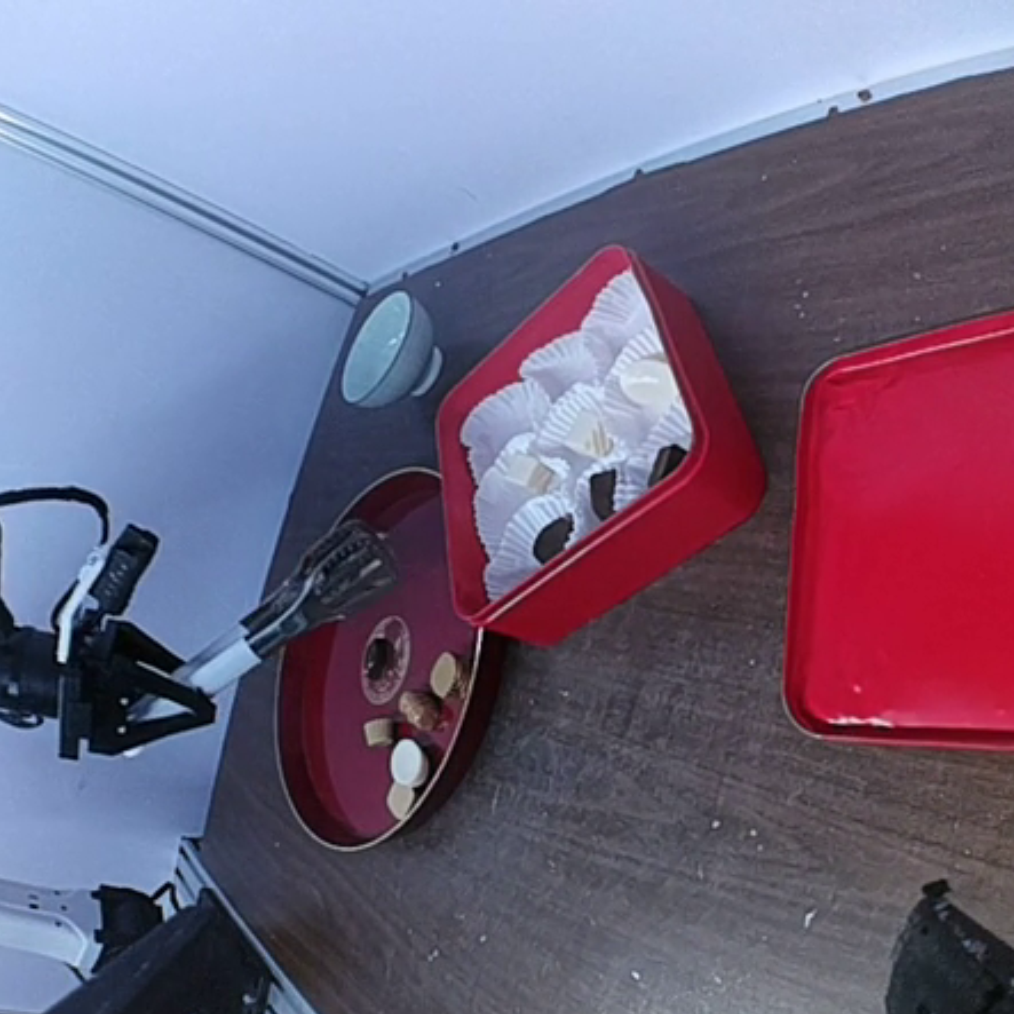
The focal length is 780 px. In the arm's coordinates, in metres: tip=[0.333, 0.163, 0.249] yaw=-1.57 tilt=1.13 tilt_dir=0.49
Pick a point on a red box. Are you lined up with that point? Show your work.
Red box: pixel (715, 490)
Where the gripper would land if it went straight down: (1005, 901)
Gap right in the picture ≈ -0.088 m
Gap up in the picture ≈ 0.203 m
Picture right, in the arm's axes = (cos(yaw), sin(yaw)) = (cos(-1.57), sin(-1.57)) = (0.001, -1.000)
Picture up, in the arm's axes = (-sin(yaw), cos(yaw)) = (1.000, 0.001)
Move = gap right · picture right + gap up · picture up = -0.088 · (0.001, -1.000) + 0.203 · (1.000, 0.001) = (0.203, 0.088) m
New position = tip + move = (0.333, 0.163) + (0.203, 0.088) = (0.536, 0.251) m
Length of the move = √(0.203² + 0.088²) = 0.221 m
Lined up (within 0.02 m)? 0.221 ≥ 0.02, so no
